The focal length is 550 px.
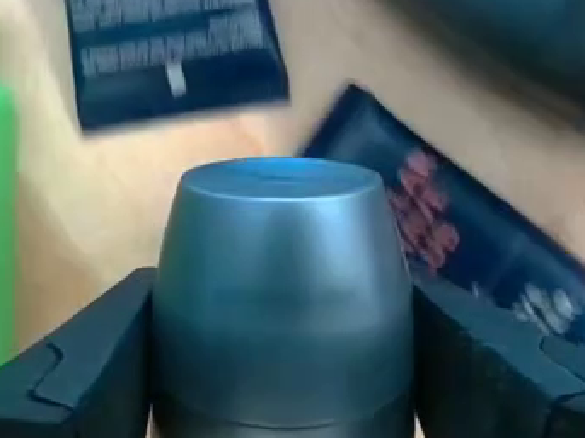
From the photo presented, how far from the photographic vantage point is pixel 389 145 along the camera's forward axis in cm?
11.9

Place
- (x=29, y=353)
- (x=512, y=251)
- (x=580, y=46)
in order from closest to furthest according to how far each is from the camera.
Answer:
(x=29, y=353), (x=580, y=46), (x=512, y=251)

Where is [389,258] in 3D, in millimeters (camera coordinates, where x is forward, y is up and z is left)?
(86, -6, -14)

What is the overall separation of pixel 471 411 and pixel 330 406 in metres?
0.02

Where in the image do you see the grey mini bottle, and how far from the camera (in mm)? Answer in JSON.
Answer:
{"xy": [278, 324], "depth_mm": 76}

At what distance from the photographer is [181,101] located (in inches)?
4.53

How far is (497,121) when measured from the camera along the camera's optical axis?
0.13 metres

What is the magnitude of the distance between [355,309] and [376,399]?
1.4cm

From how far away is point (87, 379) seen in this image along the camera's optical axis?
63mm

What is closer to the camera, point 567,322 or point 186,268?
point 186,268

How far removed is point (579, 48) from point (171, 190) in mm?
83

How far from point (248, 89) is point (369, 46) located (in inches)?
1.13

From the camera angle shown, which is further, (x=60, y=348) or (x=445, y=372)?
(x=445, y=372)

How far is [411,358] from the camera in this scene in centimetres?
9.1

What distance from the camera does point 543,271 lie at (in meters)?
0.12

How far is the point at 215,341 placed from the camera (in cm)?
7.7

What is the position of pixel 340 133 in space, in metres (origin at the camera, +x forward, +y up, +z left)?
(0.119, 0.018, -0.010)

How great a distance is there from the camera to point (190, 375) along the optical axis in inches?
3.14
